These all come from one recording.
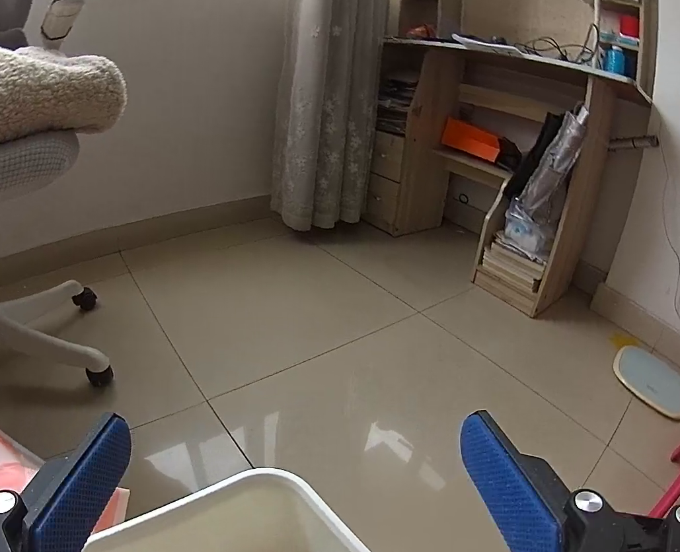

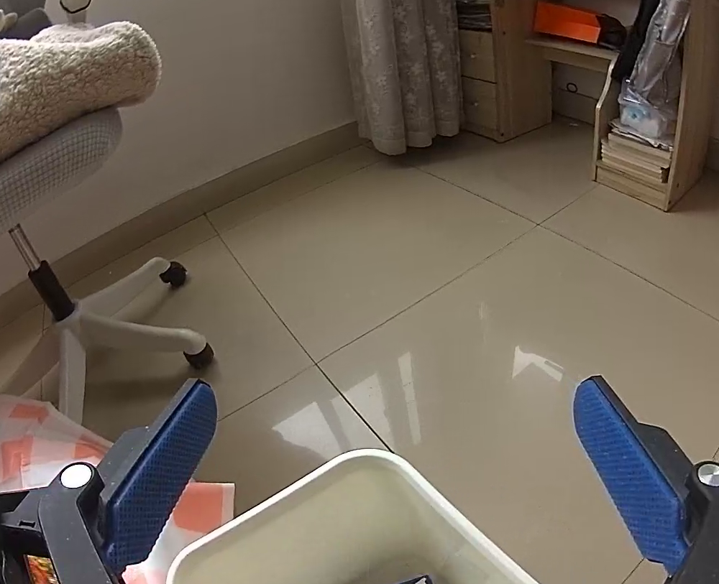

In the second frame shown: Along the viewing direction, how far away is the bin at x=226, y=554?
0.297 m.
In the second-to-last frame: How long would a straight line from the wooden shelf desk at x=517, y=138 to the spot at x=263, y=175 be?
0.937 m.
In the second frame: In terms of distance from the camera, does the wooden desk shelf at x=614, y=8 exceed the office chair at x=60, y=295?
Yes.
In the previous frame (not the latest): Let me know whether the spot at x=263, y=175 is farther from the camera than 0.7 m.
Yes.
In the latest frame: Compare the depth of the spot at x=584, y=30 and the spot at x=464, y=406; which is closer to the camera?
The spot at x=464, y=406.
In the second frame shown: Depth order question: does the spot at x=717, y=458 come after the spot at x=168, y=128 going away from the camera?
No.
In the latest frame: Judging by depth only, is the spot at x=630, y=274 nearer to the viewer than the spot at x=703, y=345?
No.
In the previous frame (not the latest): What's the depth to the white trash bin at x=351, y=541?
0.262 m.
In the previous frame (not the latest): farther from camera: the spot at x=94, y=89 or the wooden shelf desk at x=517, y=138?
The wooden shelf desk at x=517, y=138.
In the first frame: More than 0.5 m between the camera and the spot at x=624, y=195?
Yes.
